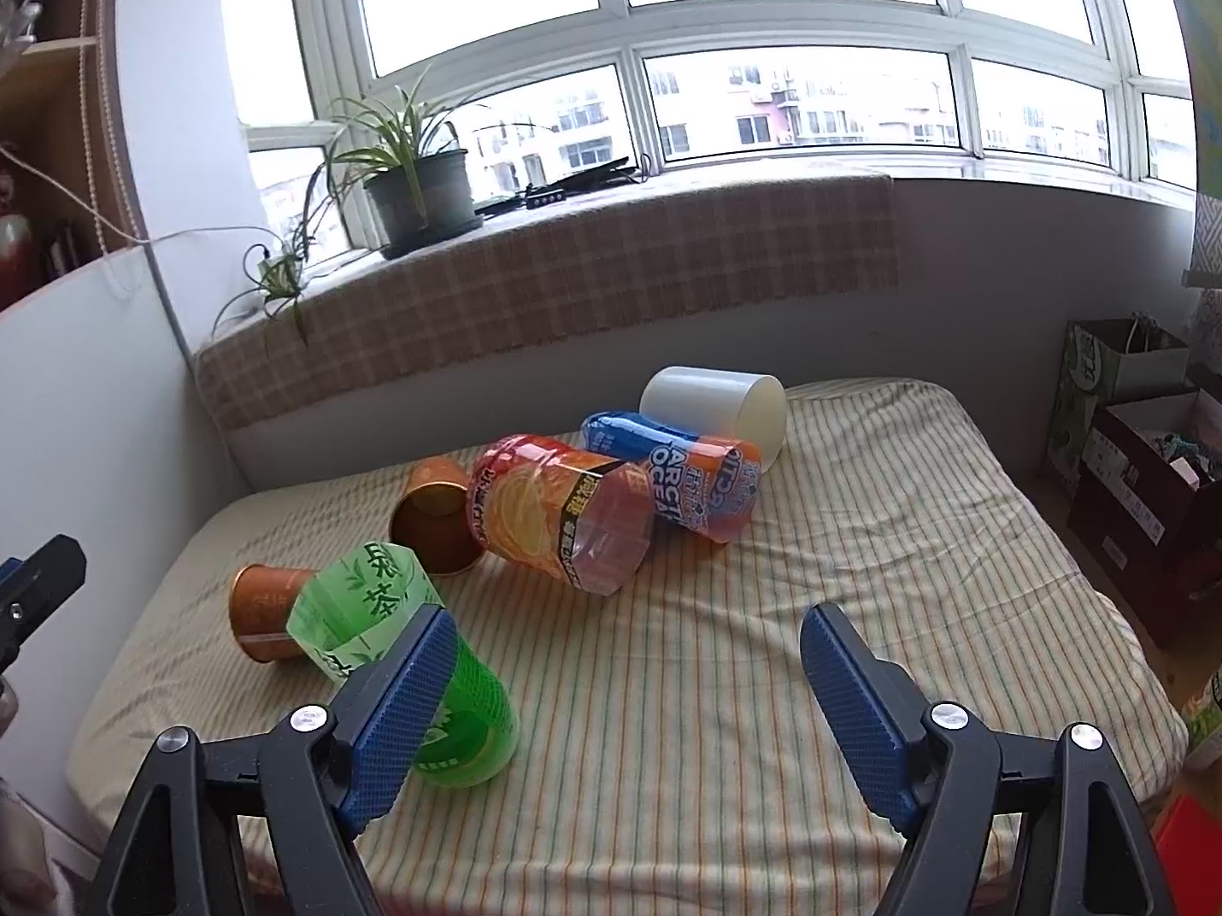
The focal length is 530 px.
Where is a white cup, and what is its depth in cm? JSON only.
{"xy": [698, 400], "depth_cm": 36.6}
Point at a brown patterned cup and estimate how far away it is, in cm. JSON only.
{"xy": [261, 593], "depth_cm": 28.4}
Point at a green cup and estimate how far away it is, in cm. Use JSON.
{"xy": [361, 601], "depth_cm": 20.3}
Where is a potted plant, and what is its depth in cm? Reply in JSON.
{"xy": [414, 173], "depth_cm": 51.3}
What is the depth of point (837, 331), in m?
0.551
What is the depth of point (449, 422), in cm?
62.1
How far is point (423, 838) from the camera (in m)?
0.197
